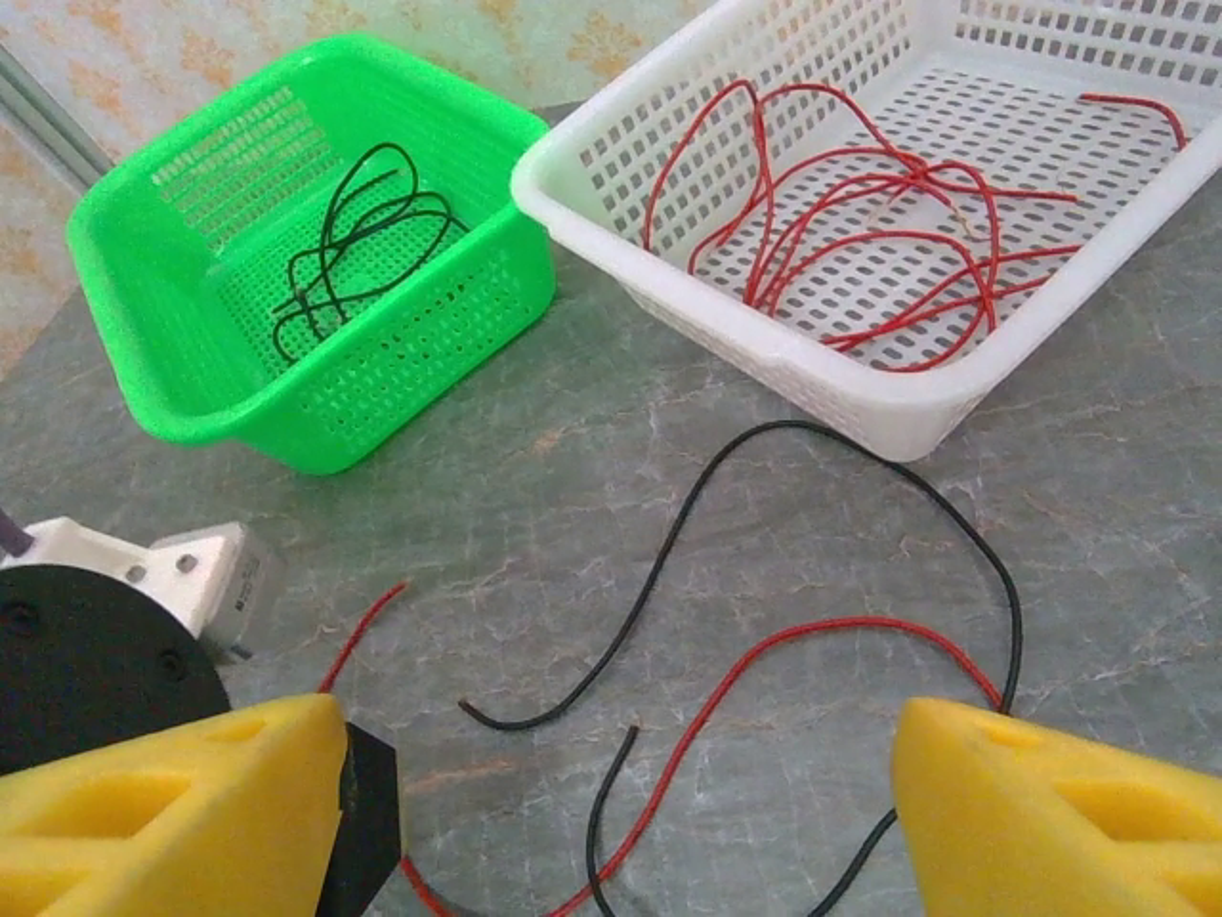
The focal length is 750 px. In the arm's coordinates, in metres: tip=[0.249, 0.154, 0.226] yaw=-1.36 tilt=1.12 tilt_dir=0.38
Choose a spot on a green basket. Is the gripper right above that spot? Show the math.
Green basket: at (440, 323)
Spot straight below the gripper: (820, 905)
Error right in the picture ≈ -0.153 m
Error up in the picture ≈ 0.270 m
Picture right, in the arm's axes = (cos(yaw), sin(yaw)) = (cos(-1.36), sin(-1.36)) = (0.209, -0.978)
Picture up, in the arm's axes = (-sin(yaw), cos(yaw)) = (0.978, 0.209)
Move = error right × picture right + error up × picture up = -0.153 × (0.209, -0.978) + 0.270 × (0.978, 0.209) = (0.232, 0.206) m
Target = tip + move = (0.249, 0.154) + (0.232, 0.206) = (0.481, 0.360) m
Distance to move = √(0.232² + 0.206²) = 0.310 m
Lined up (within 0.02 m)? 0.310 ≥ 0.02, so no
